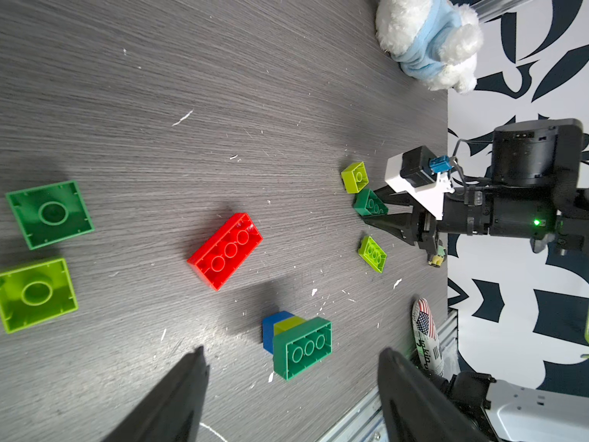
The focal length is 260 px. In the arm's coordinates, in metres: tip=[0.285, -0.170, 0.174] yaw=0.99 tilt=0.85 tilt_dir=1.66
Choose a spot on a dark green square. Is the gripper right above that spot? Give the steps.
Dark green square: at (49, 213)
Spot straight below the gripper: (159, 290)
Gap right in the image ≈ -0.068 m
Gap up in the image ≈ 0.057 m
Image right, in the arm's axes = (cos(yaw), sin(yaw)) = (cos(0.99), sin(0.99)) = (0.549, 0.836)
Image up, in the arm's axes = (-sin(yaw), cos(yaw)) = (-0.836, 0.549)
Move = gap right · image right + gap up · image up = -0.068 · (0.549, 0.836) + 0.057 · (-0.836, 0.549) = (-0.085, -0.026) m
Target = tip + move = (0.285, -0.170) + (-0.085, -0.026) = (0.200, -0.196) m
Distance to move = √((-0.085)² + (-0.026)²) = 0.089 m
Lined up (within 0.02 m)? 0.089 ≥ 0.02, so no
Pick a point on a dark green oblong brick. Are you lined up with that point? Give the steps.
Dark green oblong brick: at (370, 203)
Spot straight below the gripper: (159, 290)
Gap right in the image ≈ 0.283 m
Gap up in the image ≈ 0.082 m
Image right, in the arm's axes = (cos(yaw), sin(yaw)) = (cos(0.99), sin(0.99)) = (0.549, 0.836)
Image up, in the arm's axes = (-sin(yaw), cos(yaw)) = (-0.836, 0.549)
Move = gap right · image right + gap up · image up = 0.283 · (0.549, 0.836) + 0.082 · (-0.836, 0.549) = (0.087, 0.282) m
Target = tip + move = (0.285, -0.170) + (0.087, 0.282) = (0.372, 0.112) m
Distance to move = √(0.087² + 0.282²) = 0.295 m
Lined up (within 0.02 m)? 0.295 ≥ 0.02, so no
